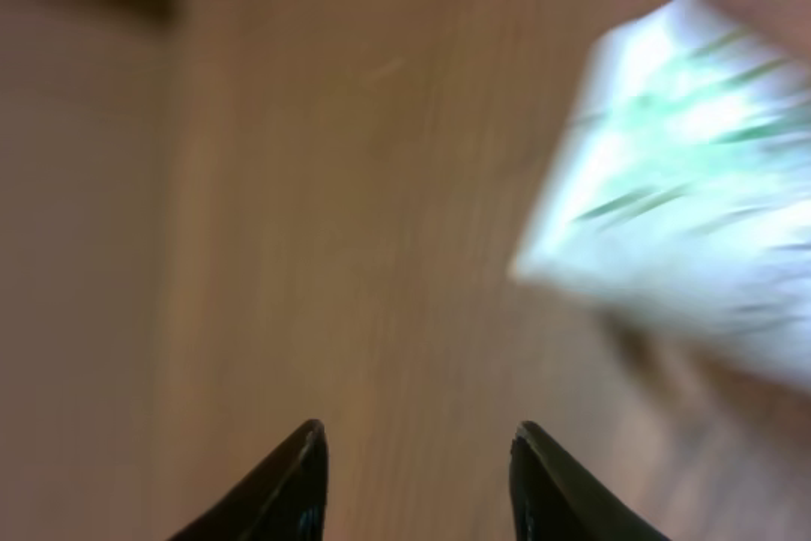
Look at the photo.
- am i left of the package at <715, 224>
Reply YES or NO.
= YES
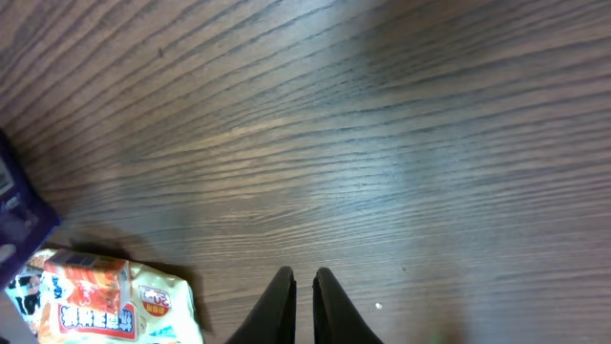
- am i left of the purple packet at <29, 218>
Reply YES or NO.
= NO
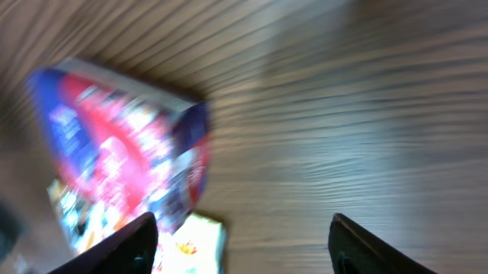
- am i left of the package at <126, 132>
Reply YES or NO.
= NO
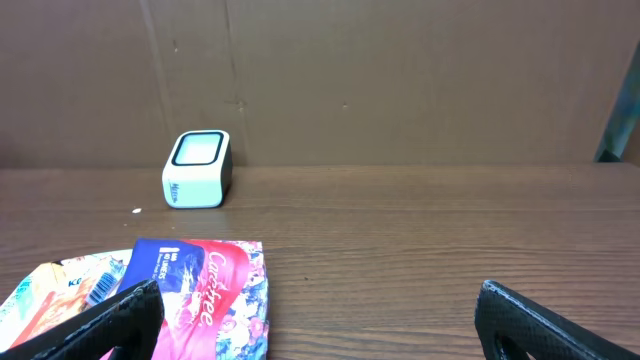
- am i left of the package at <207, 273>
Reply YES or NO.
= NO
